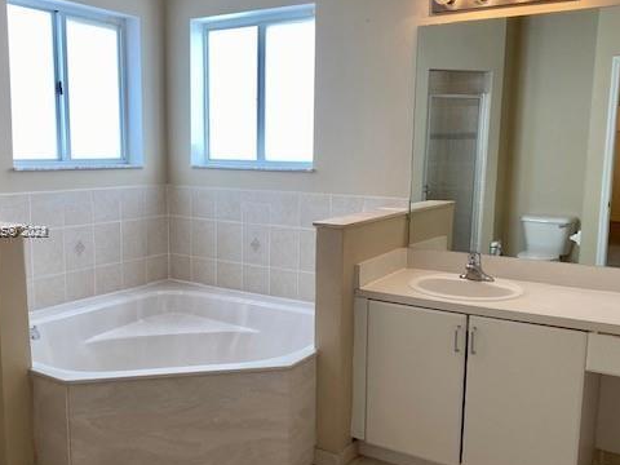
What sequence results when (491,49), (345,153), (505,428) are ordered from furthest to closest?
1. (345,153)
2. (491,49)
3. (505,428)

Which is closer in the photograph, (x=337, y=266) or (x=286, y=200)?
(x=337, y=266)

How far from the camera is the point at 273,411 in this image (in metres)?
2.32

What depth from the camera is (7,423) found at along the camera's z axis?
2.16m

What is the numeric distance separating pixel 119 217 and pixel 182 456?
1.65 meters

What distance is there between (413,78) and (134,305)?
6.30 feet

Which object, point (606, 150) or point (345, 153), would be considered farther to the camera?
point (345, 153)

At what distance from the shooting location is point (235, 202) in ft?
11.7

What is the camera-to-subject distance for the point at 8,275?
2.11m

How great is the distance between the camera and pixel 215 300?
3477mm

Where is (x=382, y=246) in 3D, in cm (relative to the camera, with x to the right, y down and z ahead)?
(32, 6, 271)

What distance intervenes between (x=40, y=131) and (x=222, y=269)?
1.26 m

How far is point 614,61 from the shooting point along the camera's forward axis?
2460mm

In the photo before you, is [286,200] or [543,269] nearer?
[543,269]

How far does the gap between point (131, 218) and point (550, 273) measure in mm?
2266

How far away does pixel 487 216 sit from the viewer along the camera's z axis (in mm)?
2758

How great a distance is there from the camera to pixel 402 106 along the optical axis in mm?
2979

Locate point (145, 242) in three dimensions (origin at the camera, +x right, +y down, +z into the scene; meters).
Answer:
(-0.99, 0.06, 3.66)

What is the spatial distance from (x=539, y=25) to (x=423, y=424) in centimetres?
169

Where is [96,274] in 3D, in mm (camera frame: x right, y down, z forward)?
(-1188, 233, 3372)

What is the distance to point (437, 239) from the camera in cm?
286

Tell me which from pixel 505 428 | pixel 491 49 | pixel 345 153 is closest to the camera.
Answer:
pixel 505 428

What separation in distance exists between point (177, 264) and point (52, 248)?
87 centimetres
